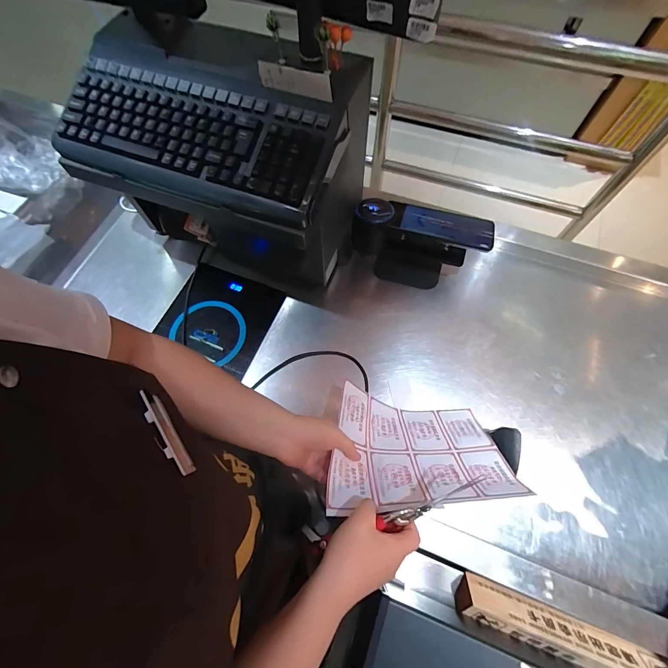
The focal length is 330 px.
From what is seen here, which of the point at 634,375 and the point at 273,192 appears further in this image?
the point at 634,375

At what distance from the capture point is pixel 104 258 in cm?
69.4

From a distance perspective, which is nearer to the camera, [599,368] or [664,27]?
[599,368]

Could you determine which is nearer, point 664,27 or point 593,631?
point 593,631

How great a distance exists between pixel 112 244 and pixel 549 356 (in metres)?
0.885

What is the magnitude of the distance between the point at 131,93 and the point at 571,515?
0.862m

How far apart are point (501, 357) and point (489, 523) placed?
0.264m

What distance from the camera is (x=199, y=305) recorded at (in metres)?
0.647

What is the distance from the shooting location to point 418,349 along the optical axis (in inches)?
23.50

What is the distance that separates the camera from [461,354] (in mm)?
591

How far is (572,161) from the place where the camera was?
1.759m

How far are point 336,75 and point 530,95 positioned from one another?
178.1cm

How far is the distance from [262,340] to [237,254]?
19.2 cm

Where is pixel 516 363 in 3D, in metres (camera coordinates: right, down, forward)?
(0.318, 0.051, 0.584)

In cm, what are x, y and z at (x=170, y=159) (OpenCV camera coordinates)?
(-21.5, -22.8, 43.8)

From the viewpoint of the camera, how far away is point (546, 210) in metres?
1.396

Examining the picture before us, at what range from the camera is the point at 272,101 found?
17.04 inches

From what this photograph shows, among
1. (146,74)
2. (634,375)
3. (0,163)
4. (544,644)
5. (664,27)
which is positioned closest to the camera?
(544,644)

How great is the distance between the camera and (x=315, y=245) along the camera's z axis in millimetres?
616

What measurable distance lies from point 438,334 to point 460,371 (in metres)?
0.075

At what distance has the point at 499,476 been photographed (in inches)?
16.54

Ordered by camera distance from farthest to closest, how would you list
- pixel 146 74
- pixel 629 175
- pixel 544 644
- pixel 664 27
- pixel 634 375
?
1. pixel 664 27
2. pixel 629 175
3. pixel 634 375
4. pixel 146 74
5. pixel 544 644

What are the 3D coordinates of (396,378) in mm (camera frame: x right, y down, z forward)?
(107, 78, 578)
